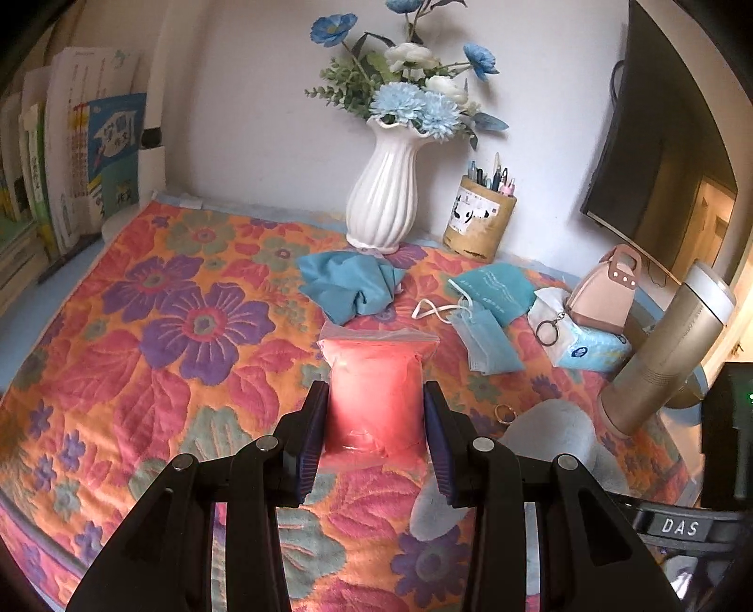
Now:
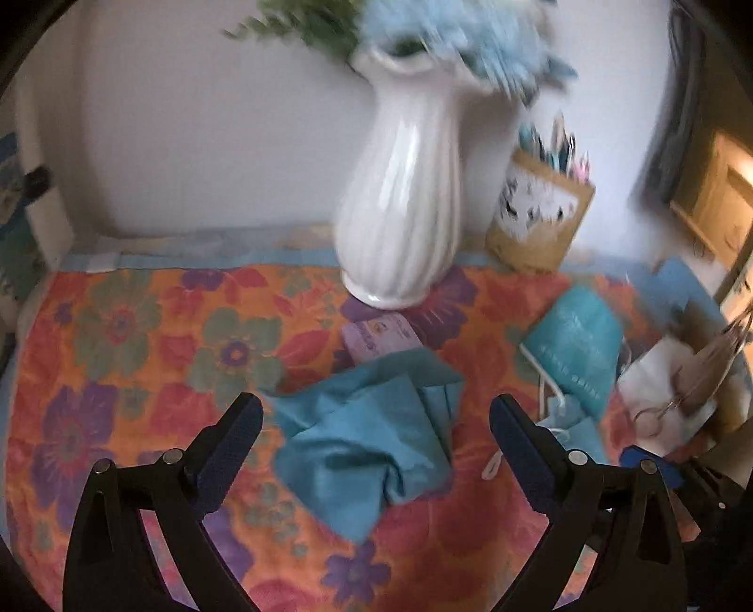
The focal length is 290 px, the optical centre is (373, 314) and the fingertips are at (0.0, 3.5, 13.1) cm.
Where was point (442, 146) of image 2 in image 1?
[403, 165]
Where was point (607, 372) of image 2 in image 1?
[516, 305]
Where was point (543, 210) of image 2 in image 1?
[475, 212]
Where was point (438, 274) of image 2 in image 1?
[399, 236]
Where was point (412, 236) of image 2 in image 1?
[385, 208]
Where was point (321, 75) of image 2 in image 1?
[350, 124]
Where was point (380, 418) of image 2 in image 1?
[358, 269]
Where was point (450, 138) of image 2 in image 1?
[408, 162]
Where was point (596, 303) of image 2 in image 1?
[514, 273]
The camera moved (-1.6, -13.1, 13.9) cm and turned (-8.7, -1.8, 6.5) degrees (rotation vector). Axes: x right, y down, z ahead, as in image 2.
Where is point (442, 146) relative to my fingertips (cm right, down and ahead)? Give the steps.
Match in image 1: (403, 165)
Lens distortion: too large to triangulate
Depth ~ 14.0 cm
Right of the camera ~ 3.9 cm
Down from the camera ~ -9.5 cm
From the fingertips = (right, down, depth) - fingertips = (3.9, -9.5, 14.0) - (0.0, 3.5, 13.1) = (3.9, -13.0, 0.9) cm
Would closing now pinch that exact spot? no
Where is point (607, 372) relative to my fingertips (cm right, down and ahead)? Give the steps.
Match in image 1: (516, 305)
Lens distortion: too large to triangulate
Depth ~ 18.8 cm
Right of the camera ~ 20.5 cm
Down from the camera ~ 5.0 cm
From the fingertips = (right, down, depth) - fingertips = (20.5, 5.0, 18.8) - (0.0, 3.5, 13.1) = (20.5, 1.5, 5.7) cm
Would closing now pinch that exact spot? no
